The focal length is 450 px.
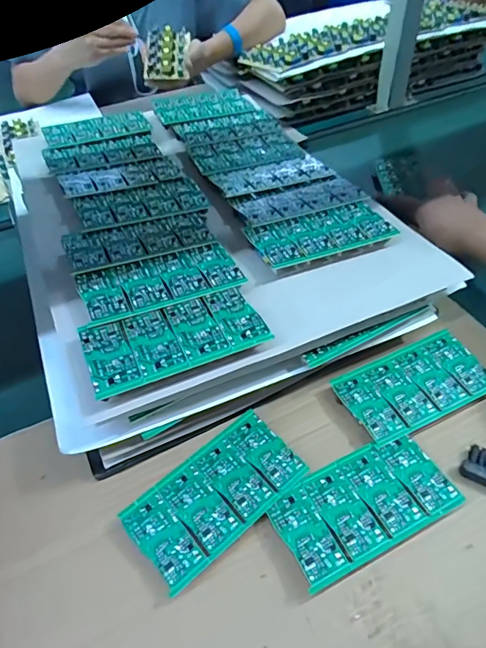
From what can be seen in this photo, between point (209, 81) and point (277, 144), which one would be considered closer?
point (277, 144)

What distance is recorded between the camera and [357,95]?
82.1 centimetres

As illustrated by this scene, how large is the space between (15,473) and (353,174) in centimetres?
60.3

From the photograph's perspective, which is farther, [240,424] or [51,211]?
[51,211]

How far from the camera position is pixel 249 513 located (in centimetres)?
34.1

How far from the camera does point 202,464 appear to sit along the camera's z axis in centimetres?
36.6

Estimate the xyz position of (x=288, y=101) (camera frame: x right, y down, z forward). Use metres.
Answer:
(0.078, -0.384, 0.773)

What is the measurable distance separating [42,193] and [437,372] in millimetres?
470

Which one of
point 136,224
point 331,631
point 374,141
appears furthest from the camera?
point 374,141

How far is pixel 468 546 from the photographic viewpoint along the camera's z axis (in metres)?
0.337

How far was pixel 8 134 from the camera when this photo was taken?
83.1 cm

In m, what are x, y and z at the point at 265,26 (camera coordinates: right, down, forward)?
(0.044, -0.583, 0.878)

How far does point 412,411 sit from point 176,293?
9.01 inches

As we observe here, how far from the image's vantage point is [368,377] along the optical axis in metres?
0.416

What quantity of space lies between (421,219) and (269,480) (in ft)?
1.202

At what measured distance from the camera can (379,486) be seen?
0.350m

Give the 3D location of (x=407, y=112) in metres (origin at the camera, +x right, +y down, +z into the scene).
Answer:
(0.298, -0.383, 0.809)

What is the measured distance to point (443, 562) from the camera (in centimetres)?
33.1

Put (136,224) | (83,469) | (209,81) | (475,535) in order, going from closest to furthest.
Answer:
(475,535), (83,469), (136,224), (209,81)

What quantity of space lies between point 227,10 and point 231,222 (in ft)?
2.203

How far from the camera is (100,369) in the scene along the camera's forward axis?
32.2 cm

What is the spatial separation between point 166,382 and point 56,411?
0.096 meters

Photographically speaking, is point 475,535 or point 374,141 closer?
point 475,535
